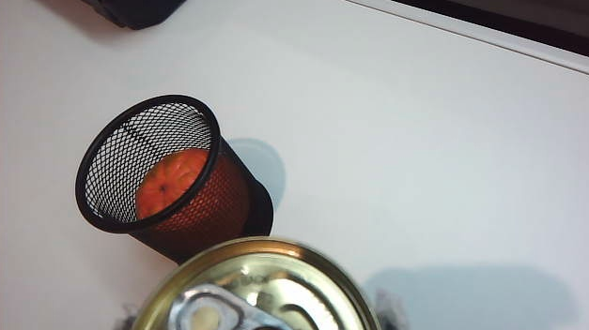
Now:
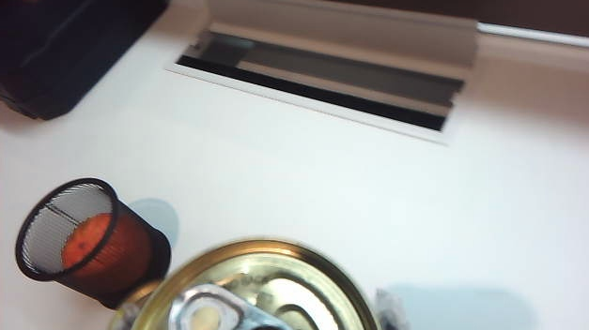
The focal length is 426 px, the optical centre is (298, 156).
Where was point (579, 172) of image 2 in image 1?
out of view
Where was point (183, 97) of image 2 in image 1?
[300, 14]
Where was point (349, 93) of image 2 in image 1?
[550, 24]
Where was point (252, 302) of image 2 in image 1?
moved
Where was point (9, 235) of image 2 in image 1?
[81, 158]
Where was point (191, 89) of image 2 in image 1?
[311, 5]
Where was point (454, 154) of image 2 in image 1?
out of view
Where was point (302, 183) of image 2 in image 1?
[469, 145]
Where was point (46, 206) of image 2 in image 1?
[123, 127]
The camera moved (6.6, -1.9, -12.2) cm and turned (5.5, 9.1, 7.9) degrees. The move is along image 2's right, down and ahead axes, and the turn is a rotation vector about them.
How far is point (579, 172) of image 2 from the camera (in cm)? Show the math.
Match in image 1: out of view, so can't triangulate
Depth ≈ 36.6 cm
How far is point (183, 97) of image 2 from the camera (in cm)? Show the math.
Match in image 1: (300, 14)
Lens distortion: small
Without the rotation = (300, 14) rotated by (-5.5, -9.1, -7.9) degrees = (216, 62)
Disparity in y = 62 − 97 = -35 px
Pixels from centre = 62 − 156 = -94 px
Depth = (focal length × move down − pixels from centre × move ahead) ÷ disparity = (426 × (-1.9) − (-94) × (-12.2)) ÷ (-35) = (-809.4 − 1146.8) ÷ (-35) = -1956.2 ÷ (-35) = 55.9 cm
